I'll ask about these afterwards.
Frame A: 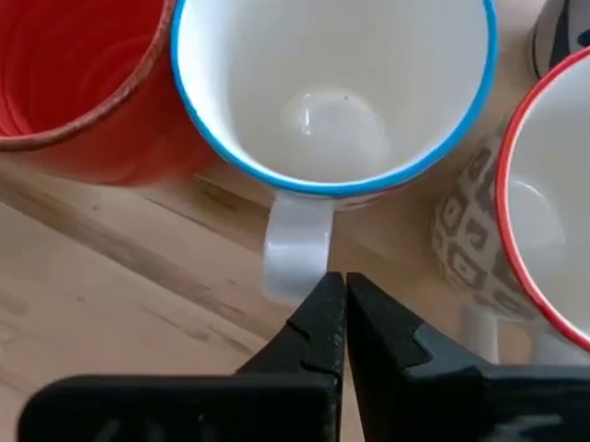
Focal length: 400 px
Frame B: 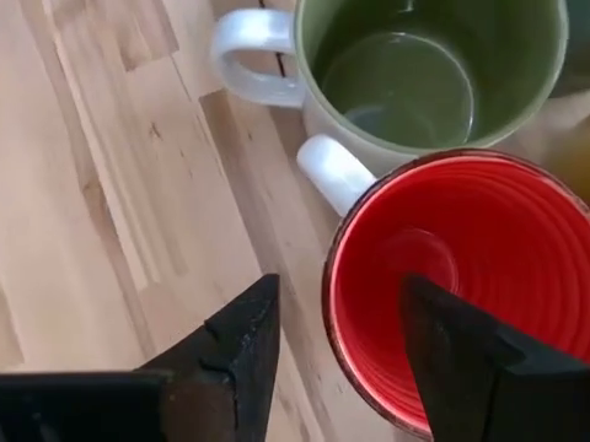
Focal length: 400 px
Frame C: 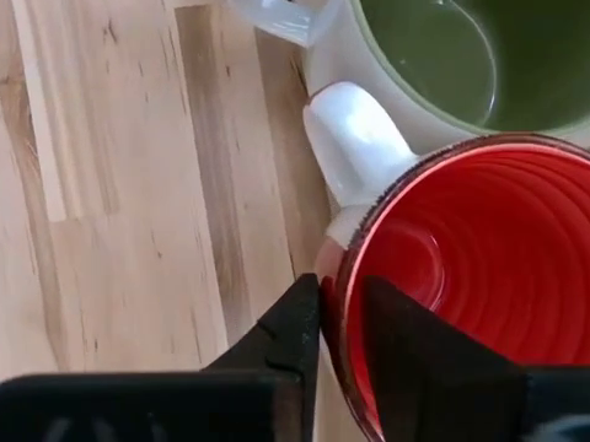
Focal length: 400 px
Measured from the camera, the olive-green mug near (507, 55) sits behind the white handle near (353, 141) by 0.07 meters.
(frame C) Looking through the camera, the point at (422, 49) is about 0.20 meters away.
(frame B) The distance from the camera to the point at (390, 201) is 0.14 meters.
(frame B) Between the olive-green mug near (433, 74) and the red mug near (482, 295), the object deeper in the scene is the olive-green mug.
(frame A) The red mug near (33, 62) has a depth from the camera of 0.16 meters.
